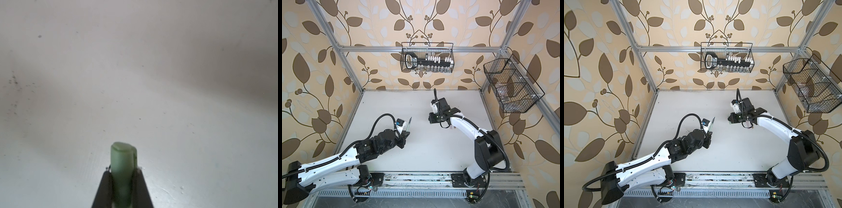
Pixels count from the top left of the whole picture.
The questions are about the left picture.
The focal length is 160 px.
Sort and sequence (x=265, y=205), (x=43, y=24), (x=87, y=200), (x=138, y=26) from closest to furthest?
1. (x=265, y=205)
2. (x=138, y=26)
3. (x=87, y=200)
4. (x=43, y=24)

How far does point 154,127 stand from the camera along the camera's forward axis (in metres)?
0.223

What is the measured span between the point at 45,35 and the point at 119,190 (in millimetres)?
294

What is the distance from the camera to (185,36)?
21.0 centimetres

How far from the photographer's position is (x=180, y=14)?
0.694 ft

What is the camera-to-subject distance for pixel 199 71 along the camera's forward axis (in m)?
0.206

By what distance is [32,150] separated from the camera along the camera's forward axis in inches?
11.20

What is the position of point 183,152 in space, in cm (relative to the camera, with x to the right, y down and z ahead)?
(5.3, 5.5, 21.4)

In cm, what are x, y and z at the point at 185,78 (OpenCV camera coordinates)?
(5.7, -3.1, 21.1)

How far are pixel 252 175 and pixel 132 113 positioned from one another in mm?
145

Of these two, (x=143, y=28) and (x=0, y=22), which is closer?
(x=143, y=28)

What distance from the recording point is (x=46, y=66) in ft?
0.904

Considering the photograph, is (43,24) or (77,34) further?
(43,24)

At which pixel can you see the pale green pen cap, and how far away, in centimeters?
[123,160], 9.2 centimeters

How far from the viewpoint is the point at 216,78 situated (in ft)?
0.662

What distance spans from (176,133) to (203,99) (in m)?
0.051

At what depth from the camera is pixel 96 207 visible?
69mm

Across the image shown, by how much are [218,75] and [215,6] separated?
0.260ft
